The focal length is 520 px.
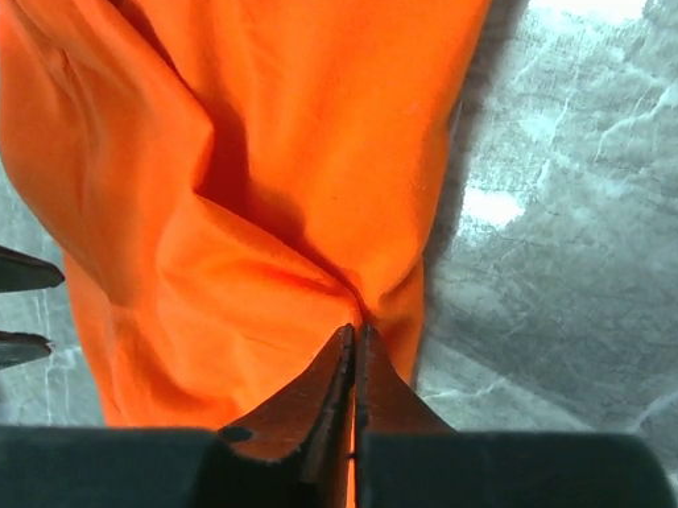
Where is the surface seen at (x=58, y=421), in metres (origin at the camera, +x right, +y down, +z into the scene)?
(-0.240, 0.144, 0.452)

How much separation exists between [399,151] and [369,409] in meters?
0.064

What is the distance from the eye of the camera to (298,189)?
5.89 inches

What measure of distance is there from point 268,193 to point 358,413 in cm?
8.7

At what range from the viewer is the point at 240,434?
0.076 meters

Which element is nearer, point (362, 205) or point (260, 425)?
point (260, 425)

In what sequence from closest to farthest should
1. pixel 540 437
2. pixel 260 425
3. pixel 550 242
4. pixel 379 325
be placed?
pixel 540 437, pixel 260 425, pixel 550 242, pixel 379 325

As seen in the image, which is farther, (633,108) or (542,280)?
(542,280)

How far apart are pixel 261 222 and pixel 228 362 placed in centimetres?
6.6

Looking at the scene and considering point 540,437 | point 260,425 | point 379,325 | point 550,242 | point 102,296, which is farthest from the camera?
point 102,296

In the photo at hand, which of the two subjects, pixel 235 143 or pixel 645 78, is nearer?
pixel 645 78

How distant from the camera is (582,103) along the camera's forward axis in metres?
0.105

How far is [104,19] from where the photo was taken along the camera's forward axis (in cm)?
17.0

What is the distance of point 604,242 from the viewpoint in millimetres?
111

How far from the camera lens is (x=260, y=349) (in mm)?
185

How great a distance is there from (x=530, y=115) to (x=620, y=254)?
1.44 inches

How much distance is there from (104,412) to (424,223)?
11.20 inches

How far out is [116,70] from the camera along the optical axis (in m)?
0.180

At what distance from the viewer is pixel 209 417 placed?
0.727 feet

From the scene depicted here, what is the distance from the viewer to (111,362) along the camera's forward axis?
0.885 feet

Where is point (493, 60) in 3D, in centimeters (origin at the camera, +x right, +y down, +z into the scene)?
(3.4, -4.3, 11.4)

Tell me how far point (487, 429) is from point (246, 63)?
0.423ft

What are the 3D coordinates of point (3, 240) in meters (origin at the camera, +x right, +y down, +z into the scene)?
(-0.231, -0.009, 0.371)
